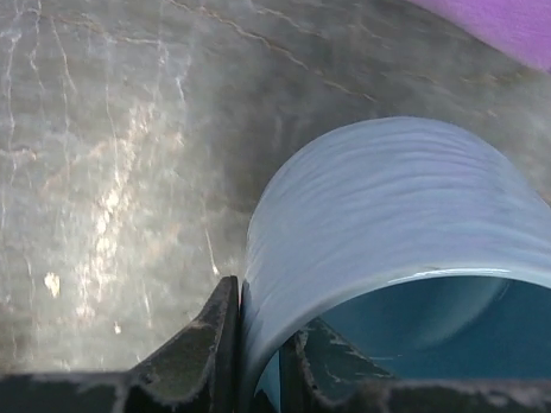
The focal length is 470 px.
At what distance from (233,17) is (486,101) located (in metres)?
0.111

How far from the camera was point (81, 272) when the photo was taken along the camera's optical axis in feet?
0.653

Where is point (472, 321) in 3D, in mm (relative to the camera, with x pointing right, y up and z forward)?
(67, -39, 156)

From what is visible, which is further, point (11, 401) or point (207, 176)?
point (207, 176)

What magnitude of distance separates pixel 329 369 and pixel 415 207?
39 millimetres

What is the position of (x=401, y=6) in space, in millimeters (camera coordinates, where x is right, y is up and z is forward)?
(49, 78, 183)

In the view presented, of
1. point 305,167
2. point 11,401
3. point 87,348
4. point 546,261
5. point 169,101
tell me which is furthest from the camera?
point 87,348

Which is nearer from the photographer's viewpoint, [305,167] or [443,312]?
[305,167]

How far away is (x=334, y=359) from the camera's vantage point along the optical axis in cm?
8.2

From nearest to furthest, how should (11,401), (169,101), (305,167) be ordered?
(11,401) < (305,167) < (169,101)

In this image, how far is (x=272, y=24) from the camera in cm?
18.0

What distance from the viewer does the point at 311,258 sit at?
0.095 meters

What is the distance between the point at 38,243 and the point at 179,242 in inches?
2.33

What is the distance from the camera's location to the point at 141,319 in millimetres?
209

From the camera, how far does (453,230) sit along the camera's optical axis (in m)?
0.088

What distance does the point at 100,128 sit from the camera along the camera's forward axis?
0.600 feet

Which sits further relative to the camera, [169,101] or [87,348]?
[87,348]

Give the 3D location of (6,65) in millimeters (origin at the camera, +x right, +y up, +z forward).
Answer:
(-101, 53, 172)

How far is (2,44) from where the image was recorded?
0.170 meters

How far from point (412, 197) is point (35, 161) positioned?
152mm

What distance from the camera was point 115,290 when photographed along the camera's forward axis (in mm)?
203

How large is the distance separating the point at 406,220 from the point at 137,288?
14.6 centimetres

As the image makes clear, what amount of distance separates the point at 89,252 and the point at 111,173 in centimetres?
3.6
